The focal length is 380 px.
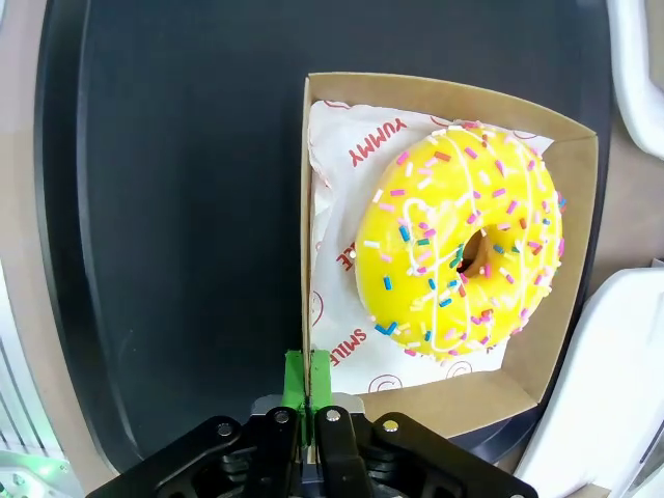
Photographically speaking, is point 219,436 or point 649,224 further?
point 649,224

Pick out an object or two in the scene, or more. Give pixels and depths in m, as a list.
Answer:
- donut (457,250): 0.125 m

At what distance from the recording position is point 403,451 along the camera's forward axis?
0.08 m

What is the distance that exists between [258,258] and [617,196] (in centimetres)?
21.7

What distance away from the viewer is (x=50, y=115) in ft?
0.34

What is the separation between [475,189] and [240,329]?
107 mm

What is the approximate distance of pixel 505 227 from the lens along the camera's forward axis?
0.416 ft

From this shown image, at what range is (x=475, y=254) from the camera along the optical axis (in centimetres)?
14.1

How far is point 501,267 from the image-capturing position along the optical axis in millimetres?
133

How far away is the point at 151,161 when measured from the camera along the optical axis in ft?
0.41

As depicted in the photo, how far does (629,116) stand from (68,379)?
12.19 inches

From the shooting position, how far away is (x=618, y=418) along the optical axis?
10.30 inches

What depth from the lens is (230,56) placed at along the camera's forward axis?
0.12m

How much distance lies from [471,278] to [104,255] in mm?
145

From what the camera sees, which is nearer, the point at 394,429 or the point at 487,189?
the point at 394,429

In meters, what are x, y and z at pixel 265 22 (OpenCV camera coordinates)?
(-0.025, -0.088, 0.121)

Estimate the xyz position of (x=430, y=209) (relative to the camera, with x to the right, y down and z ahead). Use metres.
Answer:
(0.031, -0.015, 0.116)

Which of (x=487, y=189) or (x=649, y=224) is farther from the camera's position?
(x=649, y=224)
